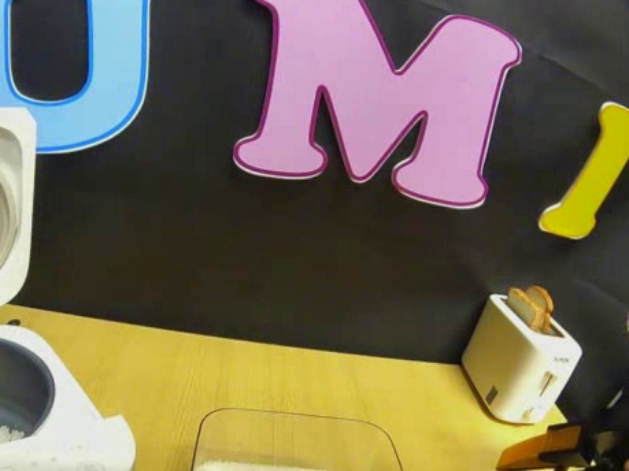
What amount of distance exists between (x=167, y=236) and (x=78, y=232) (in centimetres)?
13.2

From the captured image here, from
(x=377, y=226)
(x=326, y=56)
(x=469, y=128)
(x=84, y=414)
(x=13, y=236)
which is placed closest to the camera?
(x=84, y=414)

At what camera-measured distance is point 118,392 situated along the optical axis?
517 millimetres

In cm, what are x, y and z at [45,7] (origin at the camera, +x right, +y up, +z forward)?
(-28.0, 33.9, 40.2)

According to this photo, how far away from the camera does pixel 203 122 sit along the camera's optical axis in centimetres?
51.6

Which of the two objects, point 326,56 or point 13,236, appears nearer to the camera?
point 13,236

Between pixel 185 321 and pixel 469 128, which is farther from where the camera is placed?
pixel 185 321

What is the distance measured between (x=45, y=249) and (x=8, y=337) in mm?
251

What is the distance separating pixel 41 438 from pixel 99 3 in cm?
52.2

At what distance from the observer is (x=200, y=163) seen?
544 millimetres

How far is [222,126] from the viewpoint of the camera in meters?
0.52

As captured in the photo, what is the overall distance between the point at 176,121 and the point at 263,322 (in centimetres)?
38.0

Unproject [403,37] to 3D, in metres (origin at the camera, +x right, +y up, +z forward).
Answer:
(0.135, 0.276, 0.497)

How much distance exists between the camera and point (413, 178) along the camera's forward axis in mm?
596

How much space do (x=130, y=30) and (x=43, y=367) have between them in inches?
17.36

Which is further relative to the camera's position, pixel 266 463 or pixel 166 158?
pixel 166 158

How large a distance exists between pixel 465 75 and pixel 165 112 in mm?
394

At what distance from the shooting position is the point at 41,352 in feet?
1.16

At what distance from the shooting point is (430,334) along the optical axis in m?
0.76

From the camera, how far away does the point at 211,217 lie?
1.926ft

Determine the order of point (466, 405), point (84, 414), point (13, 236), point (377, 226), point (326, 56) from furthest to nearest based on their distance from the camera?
point (466, 405)
point (377, 226)
point (326, 56)
point (13, 236)
point (84, 414)

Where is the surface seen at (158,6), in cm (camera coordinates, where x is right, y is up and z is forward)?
(-14.7, 31.6, 43.6)

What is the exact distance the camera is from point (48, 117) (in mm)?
465
